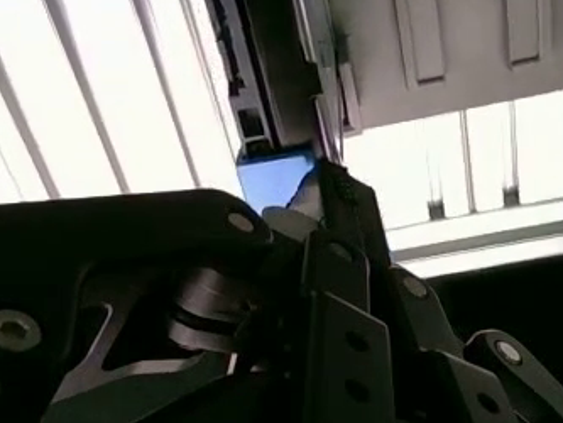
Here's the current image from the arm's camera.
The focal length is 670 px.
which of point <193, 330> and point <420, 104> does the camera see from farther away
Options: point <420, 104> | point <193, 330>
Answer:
point <420, 104>
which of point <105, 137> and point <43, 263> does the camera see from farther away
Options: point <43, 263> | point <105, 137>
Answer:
point <105, 137>
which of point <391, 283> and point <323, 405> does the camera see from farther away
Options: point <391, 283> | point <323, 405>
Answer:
point <391, 283>
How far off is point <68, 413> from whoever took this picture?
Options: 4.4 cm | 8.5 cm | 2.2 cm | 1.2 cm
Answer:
8.5 cm
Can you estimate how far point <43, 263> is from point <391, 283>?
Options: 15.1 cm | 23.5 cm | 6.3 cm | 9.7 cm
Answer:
6.3 cm
